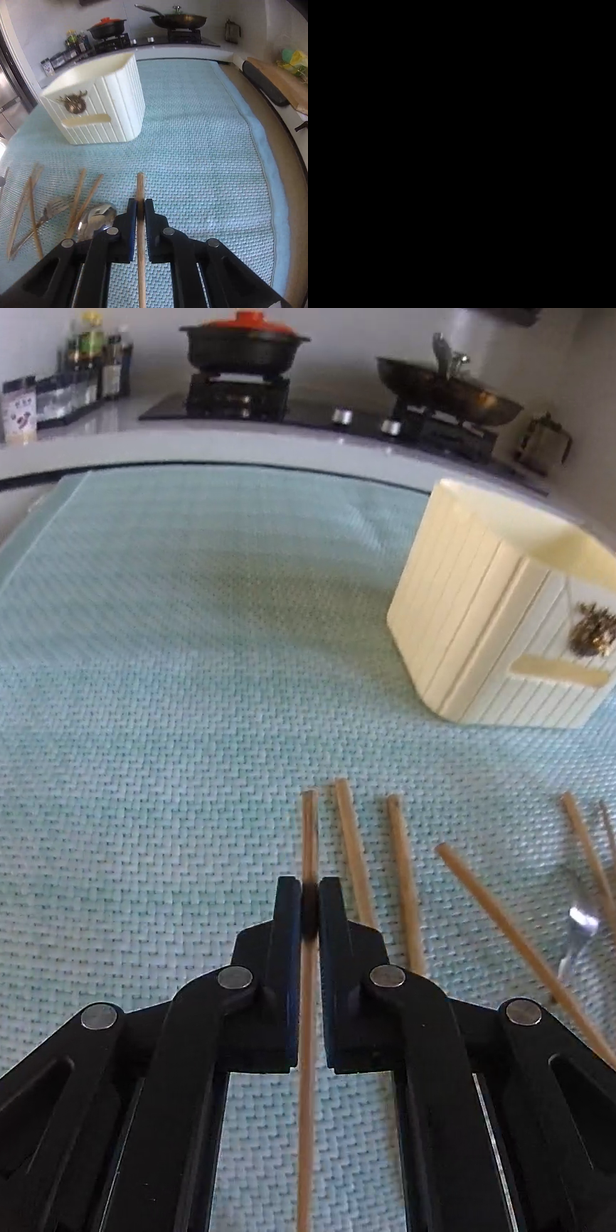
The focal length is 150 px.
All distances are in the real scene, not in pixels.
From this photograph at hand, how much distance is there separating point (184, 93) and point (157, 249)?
335 mm

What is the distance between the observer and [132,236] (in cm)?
7.2

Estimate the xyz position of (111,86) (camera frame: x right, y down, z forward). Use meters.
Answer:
(-0.050, -0.084, 0.160)

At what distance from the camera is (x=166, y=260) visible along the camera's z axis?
0.203 feet

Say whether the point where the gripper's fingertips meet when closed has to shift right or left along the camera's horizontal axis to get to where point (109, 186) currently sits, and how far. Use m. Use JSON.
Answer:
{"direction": "left", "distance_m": 0.052}

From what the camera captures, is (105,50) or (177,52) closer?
(177,52)

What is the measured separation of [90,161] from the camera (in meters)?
0.230

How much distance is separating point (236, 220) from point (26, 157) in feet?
1.487

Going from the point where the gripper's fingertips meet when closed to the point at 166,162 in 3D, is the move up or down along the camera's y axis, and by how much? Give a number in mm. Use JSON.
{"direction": "up", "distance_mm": 33}

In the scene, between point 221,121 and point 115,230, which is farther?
point 221,121

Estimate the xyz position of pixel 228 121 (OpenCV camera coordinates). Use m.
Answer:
(0.147, -0.065, 0.255)

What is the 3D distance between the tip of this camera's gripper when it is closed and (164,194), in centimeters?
6.3

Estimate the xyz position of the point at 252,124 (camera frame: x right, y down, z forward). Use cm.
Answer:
(20.0, -6.2, 24.2)

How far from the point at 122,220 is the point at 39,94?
36.79 inches

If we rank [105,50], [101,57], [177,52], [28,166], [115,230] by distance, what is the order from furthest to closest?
1. [105,50]
2. [101,57]
3. [177,52]
4. [28,166]
5. [115,230]

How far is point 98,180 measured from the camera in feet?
0.672

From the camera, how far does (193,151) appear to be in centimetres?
22.1

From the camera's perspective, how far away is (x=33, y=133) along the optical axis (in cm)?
32.4

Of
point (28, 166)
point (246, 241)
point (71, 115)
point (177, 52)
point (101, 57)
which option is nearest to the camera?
point (246, 241)

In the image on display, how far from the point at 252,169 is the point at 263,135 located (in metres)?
0.091

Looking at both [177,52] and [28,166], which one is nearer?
[28,166]

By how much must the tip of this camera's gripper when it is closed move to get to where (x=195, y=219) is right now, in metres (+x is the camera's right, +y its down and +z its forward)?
(0.063, 0.032, 0.033)

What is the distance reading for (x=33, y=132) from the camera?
329 millimetres

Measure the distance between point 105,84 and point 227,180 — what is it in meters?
0.201

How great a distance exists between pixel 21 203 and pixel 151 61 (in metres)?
0.628

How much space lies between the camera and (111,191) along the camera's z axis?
19.2 cm

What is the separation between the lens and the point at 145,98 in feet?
1.083
